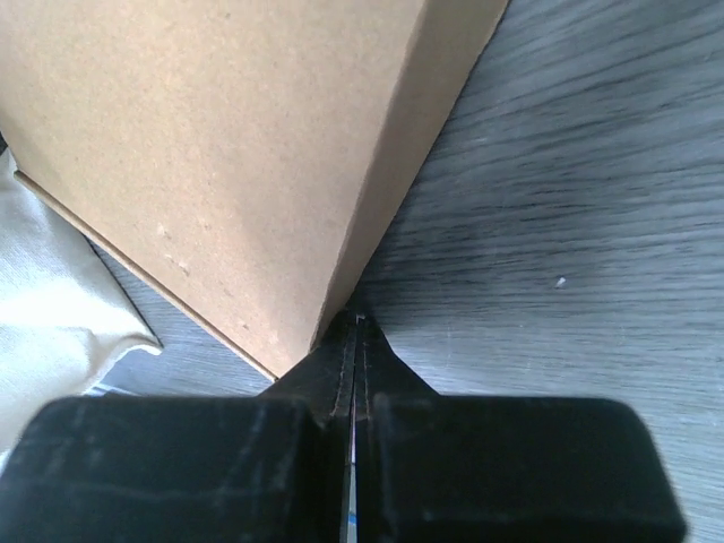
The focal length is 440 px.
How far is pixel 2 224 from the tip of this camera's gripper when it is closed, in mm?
196

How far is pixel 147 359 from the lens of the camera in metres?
0.321

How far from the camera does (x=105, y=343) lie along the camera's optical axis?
0.264 metres

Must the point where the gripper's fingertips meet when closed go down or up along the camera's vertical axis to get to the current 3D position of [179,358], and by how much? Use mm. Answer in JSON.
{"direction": "down", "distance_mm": 38}

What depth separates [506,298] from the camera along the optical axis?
11.2 centimetres

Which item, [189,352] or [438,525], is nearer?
[438,525]

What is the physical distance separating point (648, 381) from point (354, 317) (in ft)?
0.266

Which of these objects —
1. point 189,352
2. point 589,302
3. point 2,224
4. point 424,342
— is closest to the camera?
point 589,302

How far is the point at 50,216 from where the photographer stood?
0.231m

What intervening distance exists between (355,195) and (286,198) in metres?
0.021

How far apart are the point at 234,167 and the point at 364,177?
39mm

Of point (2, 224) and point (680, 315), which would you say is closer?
point (680, 315)

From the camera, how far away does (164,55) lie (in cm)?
10.2

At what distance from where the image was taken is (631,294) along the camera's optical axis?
0.093 metres

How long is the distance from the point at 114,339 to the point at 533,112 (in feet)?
0.885

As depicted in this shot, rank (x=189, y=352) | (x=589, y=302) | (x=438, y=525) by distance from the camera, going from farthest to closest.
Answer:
1. (x=189, y=352)
2. (x=589, y=302)
3. (x=438, y=525)

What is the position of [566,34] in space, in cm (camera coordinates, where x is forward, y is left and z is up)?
(7.3, -3.3, 3.9)

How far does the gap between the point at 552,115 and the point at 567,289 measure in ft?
0.131

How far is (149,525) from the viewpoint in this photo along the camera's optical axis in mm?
29

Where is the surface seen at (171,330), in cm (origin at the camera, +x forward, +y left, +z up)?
(26.1, 11.4, -3.5)

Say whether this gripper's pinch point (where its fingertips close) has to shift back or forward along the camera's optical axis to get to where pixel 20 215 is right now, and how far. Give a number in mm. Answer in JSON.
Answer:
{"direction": "forward", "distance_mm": 74}

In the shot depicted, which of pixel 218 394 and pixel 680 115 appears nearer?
pixel 680 115

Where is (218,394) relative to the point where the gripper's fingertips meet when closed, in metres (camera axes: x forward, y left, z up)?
(0.132, 0.090, -0.060)

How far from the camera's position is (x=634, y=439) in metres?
0.033

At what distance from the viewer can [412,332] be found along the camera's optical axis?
0.460 ft

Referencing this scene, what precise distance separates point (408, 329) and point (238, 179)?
6.8 cm

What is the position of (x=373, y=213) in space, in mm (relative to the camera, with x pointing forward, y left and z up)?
(103, -2, 13)
